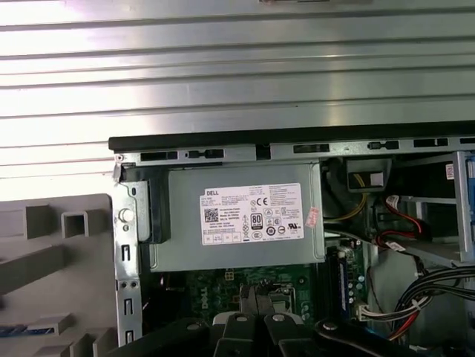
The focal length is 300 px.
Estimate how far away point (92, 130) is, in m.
0.379
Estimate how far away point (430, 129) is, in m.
0.218
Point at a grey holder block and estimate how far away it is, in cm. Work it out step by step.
Location: (86, 223)
Edge pixels: (62, 225), (106, 222)
Span in the image = √((106 - 62)² + (225 - 222)²) = 44 px
Real span ≈ 5.1 cm
Distance from the camera = focal length · real span / span in the image = 300 · 5.1 / 44 = 34.8 cm
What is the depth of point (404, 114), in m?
0.389
